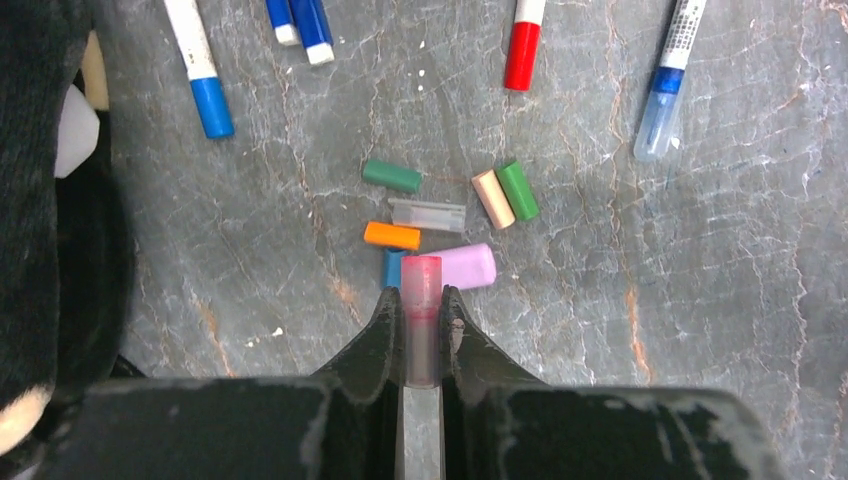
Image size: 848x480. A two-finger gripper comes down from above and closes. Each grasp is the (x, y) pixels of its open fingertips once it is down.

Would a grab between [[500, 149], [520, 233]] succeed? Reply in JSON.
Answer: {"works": true}

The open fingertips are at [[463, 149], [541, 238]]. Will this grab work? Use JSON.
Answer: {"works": true}

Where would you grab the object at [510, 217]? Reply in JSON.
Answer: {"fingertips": [[495, 256], [517, 124]]}

